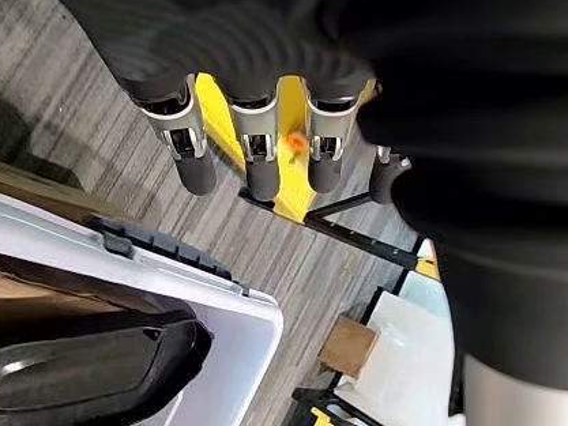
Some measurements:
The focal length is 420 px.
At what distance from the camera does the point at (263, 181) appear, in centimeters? 18.9 cm
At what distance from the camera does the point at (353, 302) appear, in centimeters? 153.1 cm
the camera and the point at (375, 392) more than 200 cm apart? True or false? False
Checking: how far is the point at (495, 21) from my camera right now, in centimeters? 4.9 cm
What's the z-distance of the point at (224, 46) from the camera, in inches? 3.5 in
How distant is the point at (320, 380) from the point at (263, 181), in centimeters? 143.2 cm
